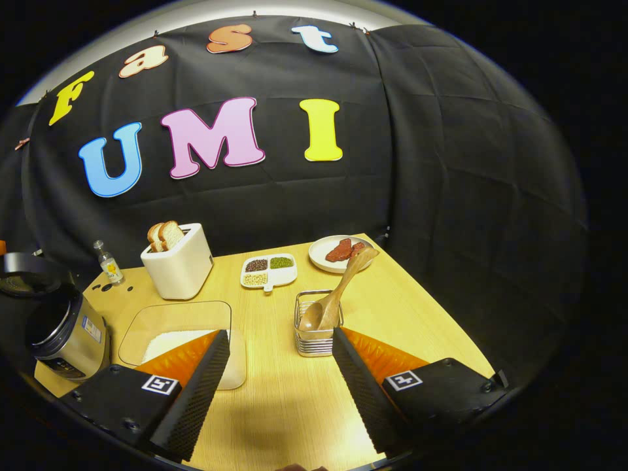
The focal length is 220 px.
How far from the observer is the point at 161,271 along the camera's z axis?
40.5cm

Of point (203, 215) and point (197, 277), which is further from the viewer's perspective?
point (203, 215)

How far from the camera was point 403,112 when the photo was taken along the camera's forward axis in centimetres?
78.1

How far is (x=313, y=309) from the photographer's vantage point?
0.336 m

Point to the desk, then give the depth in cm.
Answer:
(401, 314), 39.4 cm

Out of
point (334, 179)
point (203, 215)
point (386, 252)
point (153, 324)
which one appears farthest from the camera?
point (386, 252)

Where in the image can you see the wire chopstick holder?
(316, 333)

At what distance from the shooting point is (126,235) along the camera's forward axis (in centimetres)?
58.0

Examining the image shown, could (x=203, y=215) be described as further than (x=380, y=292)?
Yes

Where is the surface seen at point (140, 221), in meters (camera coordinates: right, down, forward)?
(-0.648, -0.067, 0.592)

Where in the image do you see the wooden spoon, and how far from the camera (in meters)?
(334, 297), 0.308 meters

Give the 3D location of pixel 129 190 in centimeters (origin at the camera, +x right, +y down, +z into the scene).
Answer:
(-66.4, -20.2, 53.3)

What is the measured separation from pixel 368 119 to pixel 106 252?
48.27 inches

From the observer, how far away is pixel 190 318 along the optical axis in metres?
0.320

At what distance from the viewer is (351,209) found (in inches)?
36.66

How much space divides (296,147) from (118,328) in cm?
90.1

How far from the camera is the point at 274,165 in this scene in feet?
2.403

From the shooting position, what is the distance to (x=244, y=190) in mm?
723

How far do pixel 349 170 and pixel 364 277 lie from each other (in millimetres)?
547
